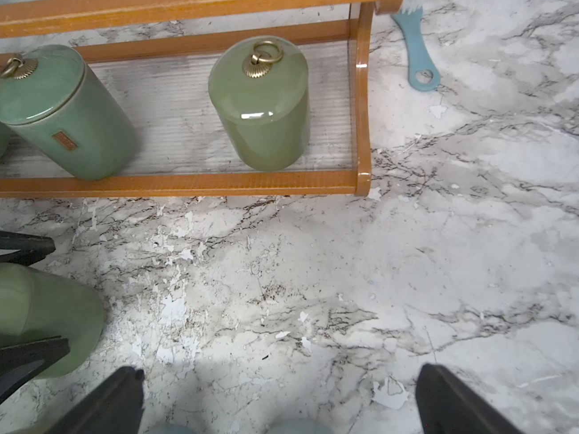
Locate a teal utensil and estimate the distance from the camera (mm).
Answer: (x=418, y=57), 327mm
